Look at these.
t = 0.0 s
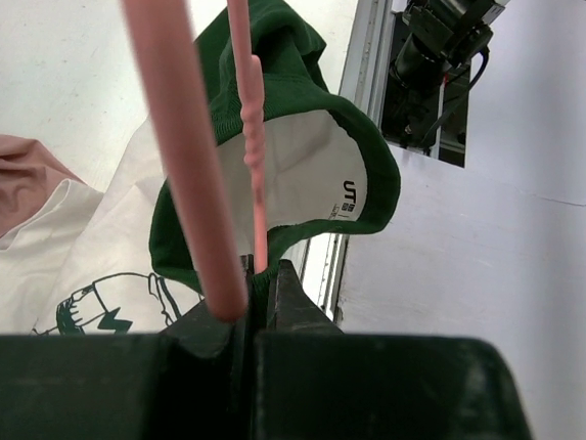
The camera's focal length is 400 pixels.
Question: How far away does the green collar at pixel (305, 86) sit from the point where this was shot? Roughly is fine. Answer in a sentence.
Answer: Its depth is about 176mm.

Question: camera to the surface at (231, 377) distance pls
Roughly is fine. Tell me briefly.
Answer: About 72mm.

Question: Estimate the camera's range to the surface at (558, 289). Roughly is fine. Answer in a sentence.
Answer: Its depth is about 462mm.

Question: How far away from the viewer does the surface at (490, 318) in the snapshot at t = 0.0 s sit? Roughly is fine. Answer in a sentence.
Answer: The surface at (490, 318) in the snapshot at t = 0.0 s sits about 433mm away.

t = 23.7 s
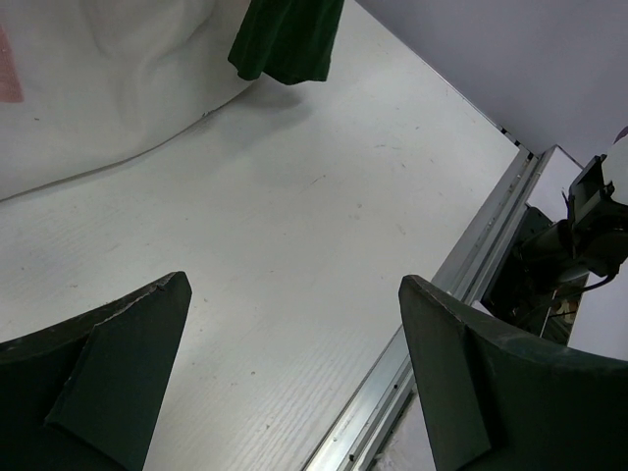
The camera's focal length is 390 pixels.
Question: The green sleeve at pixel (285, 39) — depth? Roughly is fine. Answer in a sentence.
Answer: Its depth is about 345mm.

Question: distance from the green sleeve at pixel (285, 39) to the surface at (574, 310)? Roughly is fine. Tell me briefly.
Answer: Roughly 453mm in a straight line.

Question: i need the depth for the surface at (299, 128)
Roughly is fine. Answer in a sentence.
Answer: It's about 428mm away.

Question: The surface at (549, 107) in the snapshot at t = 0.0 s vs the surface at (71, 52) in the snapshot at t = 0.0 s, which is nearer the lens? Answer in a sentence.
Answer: The surface at (71, 52) in the snapshot at t = 0.0 s is in front.

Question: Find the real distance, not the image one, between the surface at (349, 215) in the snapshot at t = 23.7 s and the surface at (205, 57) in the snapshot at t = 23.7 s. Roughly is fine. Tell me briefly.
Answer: Close to 209mm.

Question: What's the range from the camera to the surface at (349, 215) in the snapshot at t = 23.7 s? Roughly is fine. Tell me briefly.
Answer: Approximately 394mm.

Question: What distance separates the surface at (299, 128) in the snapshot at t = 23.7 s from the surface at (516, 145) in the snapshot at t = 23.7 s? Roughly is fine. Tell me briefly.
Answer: ~420mm

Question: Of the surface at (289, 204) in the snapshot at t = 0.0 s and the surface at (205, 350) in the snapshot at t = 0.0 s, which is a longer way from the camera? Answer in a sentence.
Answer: The farther one is the surface at (289, 204) in the snapshot at t = 0.0 s.

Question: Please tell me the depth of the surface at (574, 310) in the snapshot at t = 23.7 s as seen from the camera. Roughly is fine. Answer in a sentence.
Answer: The surface at (574, 310) in the snapshot at t = 23.7 s sits about 465mm away.

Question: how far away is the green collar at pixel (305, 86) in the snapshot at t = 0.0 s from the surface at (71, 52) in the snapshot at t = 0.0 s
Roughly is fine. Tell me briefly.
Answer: Estimated: 402mm.

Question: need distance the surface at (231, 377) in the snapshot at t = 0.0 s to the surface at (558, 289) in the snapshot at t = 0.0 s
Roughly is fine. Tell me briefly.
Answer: Close to 504mm.

